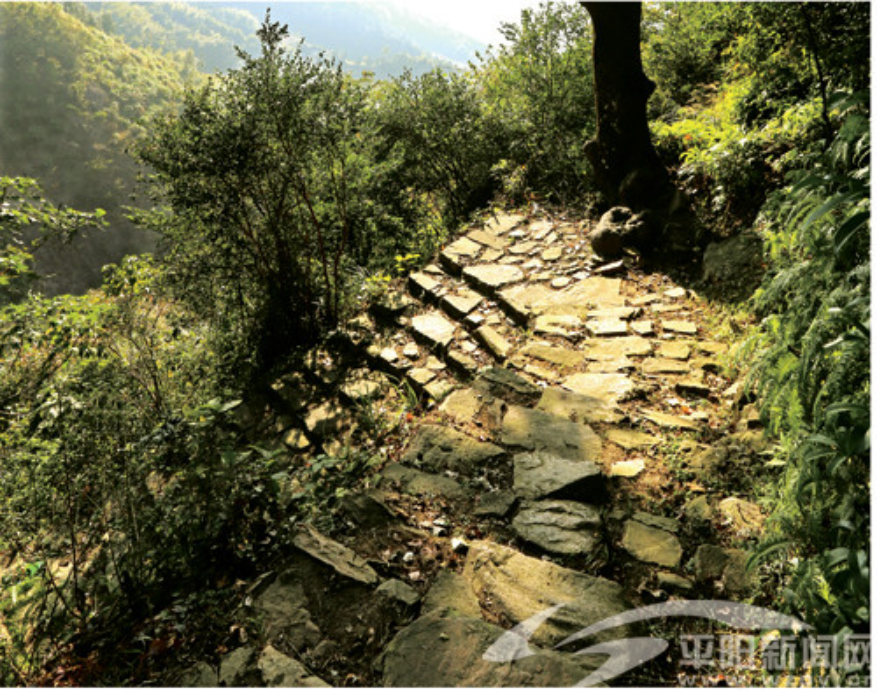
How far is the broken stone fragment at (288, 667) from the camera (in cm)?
201.0
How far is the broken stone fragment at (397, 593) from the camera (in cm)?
233.4
